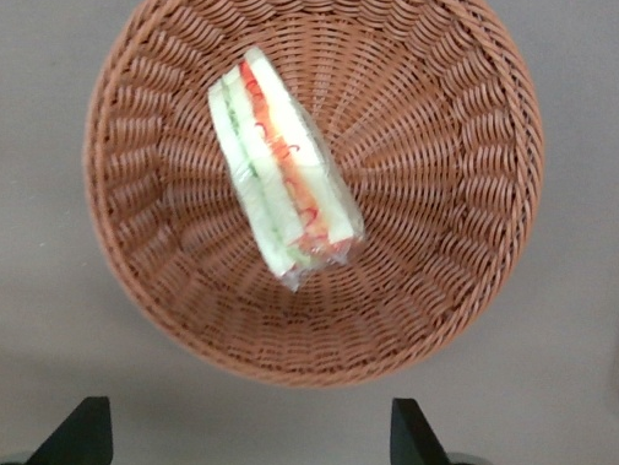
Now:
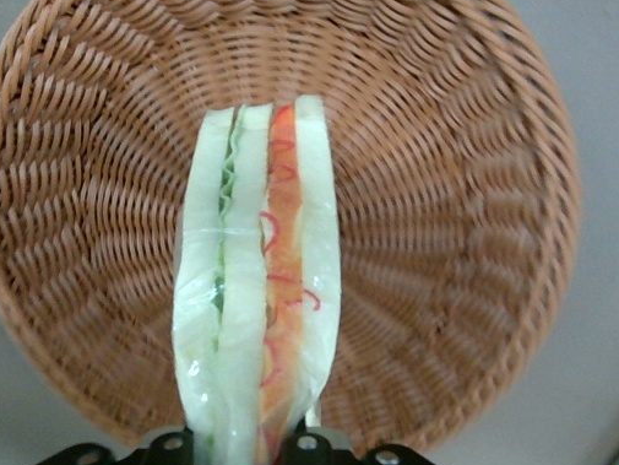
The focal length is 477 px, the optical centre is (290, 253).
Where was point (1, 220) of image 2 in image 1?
[118, 231]
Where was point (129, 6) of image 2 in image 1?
[163, 51]
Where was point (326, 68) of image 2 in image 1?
[312, 46]
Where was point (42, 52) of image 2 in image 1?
[116, 102]
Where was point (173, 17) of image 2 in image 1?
[193, 49]
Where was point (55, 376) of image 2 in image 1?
[186, 337]
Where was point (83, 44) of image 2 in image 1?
[140, 88]
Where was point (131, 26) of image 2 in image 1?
[167, 65]
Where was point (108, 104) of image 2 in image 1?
[164, 128]
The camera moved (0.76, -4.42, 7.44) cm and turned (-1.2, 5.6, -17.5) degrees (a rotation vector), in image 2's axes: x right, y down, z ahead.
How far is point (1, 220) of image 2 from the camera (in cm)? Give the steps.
In image 1: (118, 231)
Lens distortion: small
Without the rotation = (118, 231) rotated by (1.2, -5.6, 17.5) degrees = (80, 160)
Parallax in x = 80 − 1 = 79 px
Pixels from centre = 80 − 290 = -210 px
Depth = (focal length × move right − pixels from centre × move ahead) ÷ parallax = (477 × 0.76 − (-210) × 7.44) ÷ 79 = (362.52 − (-1562.4)) ÷ 79 = 1924.92 ÷ 79 = 24.4 cm
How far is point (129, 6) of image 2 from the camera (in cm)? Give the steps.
In image 1: (163, 51)
Lens distortion: small
Without the rotation = (163, 51) rotated by (1.2, -5.6, 17.5) degrees = (182, -3)
Parallax in x = 182 − 129 = 53 px
Pixels from centre = 182 − 290 = -108 px
Depth = (focal length × move right − pixels from centre × move ahead) ÷ parallax = (477 × 0.76 − (-108) × 7.44) ÷ 53 = (362.52 − (-803.52)) ÷ 53 = 1166.04 ÷ 53 = 22.0 cm
